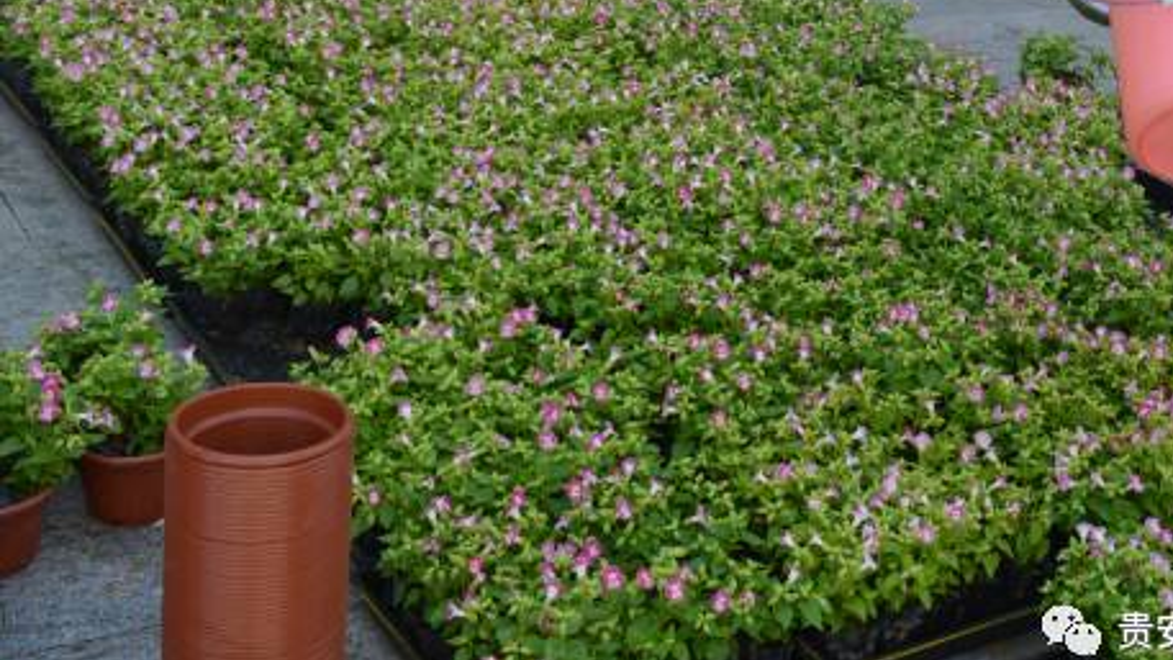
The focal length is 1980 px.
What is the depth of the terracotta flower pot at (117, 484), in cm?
380.1
